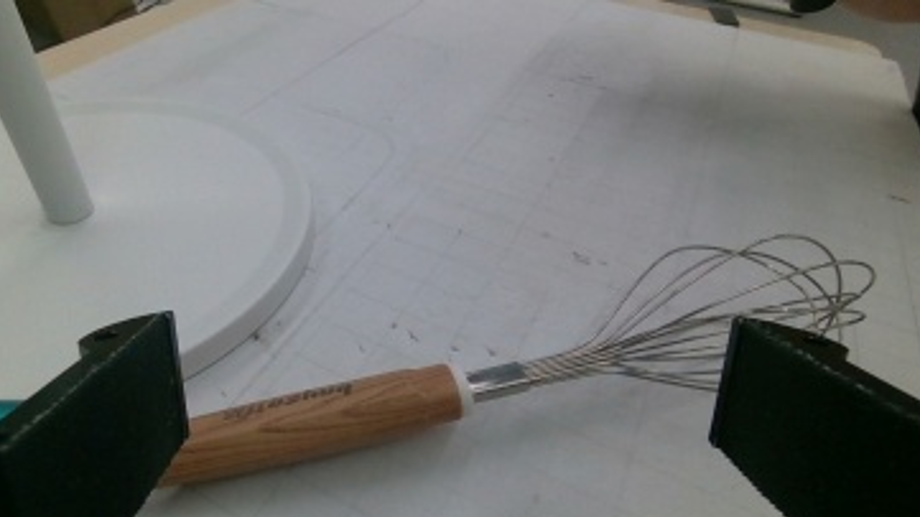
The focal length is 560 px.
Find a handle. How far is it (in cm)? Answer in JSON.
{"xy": [296, 426], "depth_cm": 16.5}
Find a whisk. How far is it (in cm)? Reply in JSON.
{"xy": [656, 342], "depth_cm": 22.0}
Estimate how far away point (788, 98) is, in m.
0.40
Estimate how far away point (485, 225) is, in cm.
26.8
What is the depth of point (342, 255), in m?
0.25
